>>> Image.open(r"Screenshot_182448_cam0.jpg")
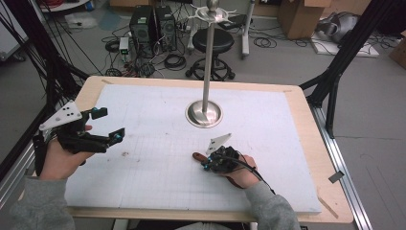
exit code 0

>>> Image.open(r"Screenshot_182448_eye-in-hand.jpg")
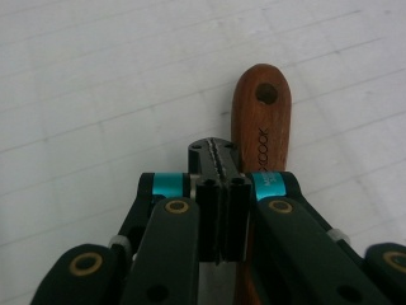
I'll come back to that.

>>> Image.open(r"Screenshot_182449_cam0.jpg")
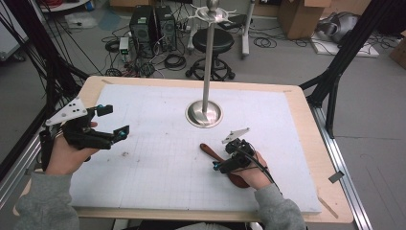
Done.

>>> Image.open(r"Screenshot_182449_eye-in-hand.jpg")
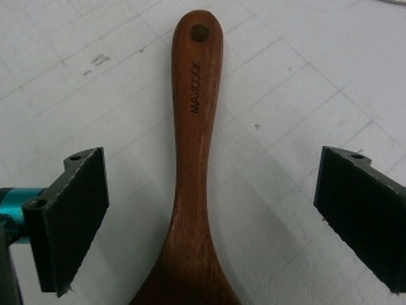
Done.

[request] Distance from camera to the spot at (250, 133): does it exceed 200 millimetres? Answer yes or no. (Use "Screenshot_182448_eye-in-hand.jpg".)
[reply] No
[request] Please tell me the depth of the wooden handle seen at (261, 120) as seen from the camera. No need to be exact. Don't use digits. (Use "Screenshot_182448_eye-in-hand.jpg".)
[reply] Ninety-seven millimetres
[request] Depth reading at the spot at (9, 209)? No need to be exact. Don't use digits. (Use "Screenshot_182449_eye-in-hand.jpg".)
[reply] Sixty-five millimetres
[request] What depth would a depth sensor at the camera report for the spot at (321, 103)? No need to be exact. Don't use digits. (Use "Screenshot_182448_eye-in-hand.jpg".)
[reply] One hundred twenty-eight millimetres
